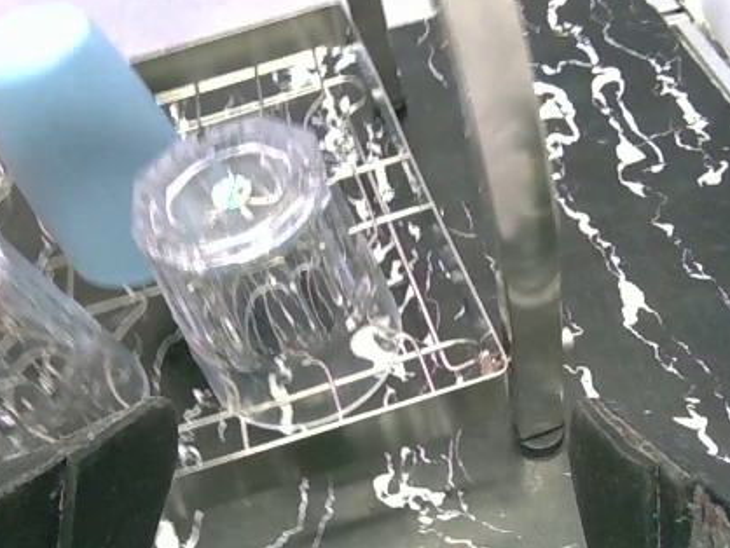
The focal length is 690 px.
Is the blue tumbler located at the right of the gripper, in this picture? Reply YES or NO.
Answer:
NO
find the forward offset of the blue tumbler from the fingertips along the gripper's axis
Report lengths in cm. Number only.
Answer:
15.5
